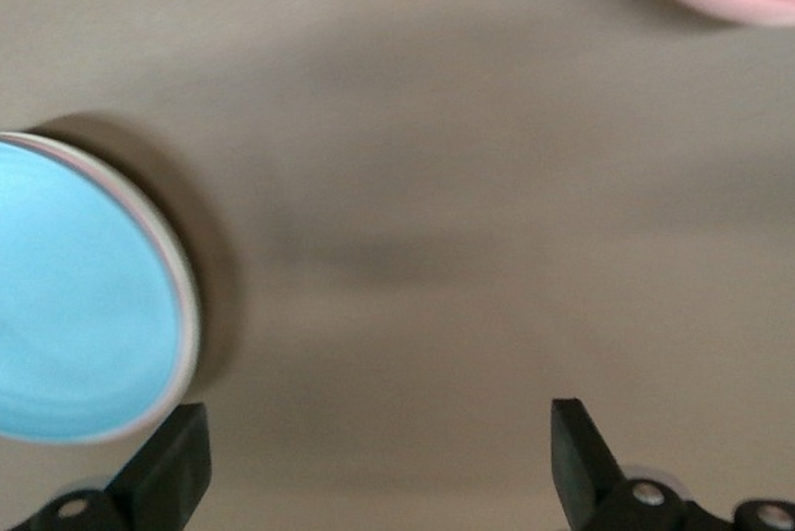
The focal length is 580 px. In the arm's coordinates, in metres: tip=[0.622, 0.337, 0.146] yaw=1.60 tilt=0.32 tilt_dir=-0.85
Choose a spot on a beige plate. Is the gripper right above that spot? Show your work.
Beige plate: at (194, 315)
Where the gripper would land: (467, 227)
Offset right in the image ~ -0.136 m
Offset up in the image ~ -0.045 m
Image right, in the arm's axes = (cos(yaw), sin(yaw)) = (cos(1.60), sin(1.60)) = (-0.029, 1.000)
Image up, in the arm's axes = (-sin(yaw), cos(yaw)) = (-1.000, -0.029)
Move = offset right * image right + offset up * image up = -0.136 * (-0.029, 1.000) + (-0.045) * (-1.000, -0.029) = (0.049, -0.135) m
Target = tip + move = (0.622, 0.337) + (0.049, -0.135) = (0.671, 0.202) m
Distance to move = sqrt(0.049**2 + (-0.135)**2) = 0.144 m
Lined up (within 0.02 m)? 0.144 >= 0.02, so no
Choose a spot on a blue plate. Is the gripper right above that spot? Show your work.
Blue plate: at (42, 292)
Where the gripper would land: (467, 227)
Offset right in the image ~ -0.234 m
Offset up in the image ~ -0.043 m
Image right, in the arm's axes = (cos(yaw), sin(yaw)) = (cos(1.60), sin(1.60)) = (-0.029, 1.000)
Image up, in the arm's axes = (-sin(yaw), cos(yaw)) = (-1.000, -0.029)
Move = offset right * image right + offset up * image up = -0.234 * (-0.029, 1.000) + (-0.043) * (-1.000, -0.029) = (0.050, -0.233) m
Target = tip + move = (0.622, 0.337) + (0.050, -0.233) = (0.672, 0.104) m
Distance to move = sqrt(0.050**2 + (-0.233)**2) = 0.238 m
Lined up (within 0.02 m)? 0.238 >= 0.02, so no
